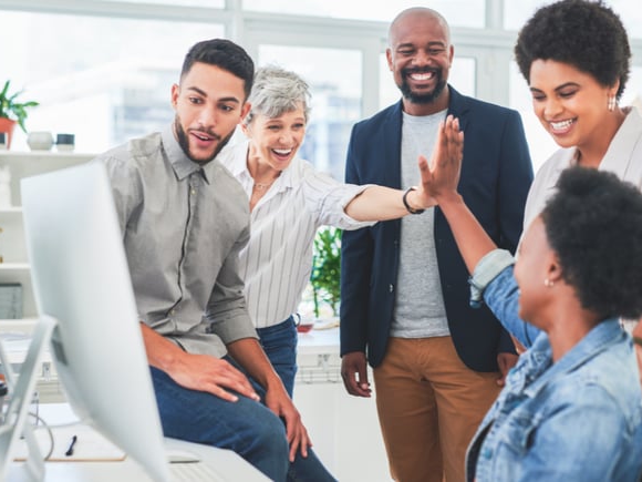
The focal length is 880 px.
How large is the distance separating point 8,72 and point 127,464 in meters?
3.89

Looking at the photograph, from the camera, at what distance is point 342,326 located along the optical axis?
104 inches

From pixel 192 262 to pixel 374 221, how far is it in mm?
639

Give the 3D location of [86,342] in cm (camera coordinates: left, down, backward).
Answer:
(30, 13, -114)

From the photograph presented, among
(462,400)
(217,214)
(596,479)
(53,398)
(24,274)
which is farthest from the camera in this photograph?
(24,274)

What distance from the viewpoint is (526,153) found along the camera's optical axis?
8.12ft

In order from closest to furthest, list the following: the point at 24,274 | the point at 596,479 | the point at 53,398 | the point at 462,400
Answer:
the point at 596,479 → the point at 462,400 → the point at 53,398 → the point at 24,274

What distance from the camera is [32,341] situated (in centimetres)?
125

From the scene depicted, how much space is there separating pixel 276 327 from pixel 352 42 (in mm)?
3291

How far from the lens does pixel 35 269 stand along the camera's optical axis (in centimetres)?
137

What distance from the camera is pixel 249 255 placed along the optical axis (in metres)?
2.44

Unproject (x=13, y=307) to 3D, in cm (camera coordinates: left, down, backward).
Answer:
(162, 35, -463)

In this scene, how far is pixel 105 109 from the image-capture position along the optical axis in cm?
506

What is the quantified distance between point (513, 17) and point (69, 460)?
4841 mm

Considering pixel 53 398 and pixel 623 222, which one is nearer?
pixel 623 222

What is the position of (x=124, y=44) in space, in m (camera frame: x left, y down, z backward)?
(1.14, -1.14, -5.10)

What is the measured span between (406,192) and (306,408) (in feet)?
5.25

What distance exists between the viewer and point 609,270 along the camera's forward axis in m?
1.19

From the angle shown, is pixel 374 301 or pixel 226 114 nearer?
pixel 226 114

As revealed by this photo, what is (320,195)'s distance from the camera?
2455mm

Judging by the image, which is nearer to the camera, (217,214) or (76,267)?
(76,267)

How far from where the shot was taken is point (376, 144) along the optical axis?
256cm

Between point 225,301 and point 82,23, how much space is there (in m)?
3.50
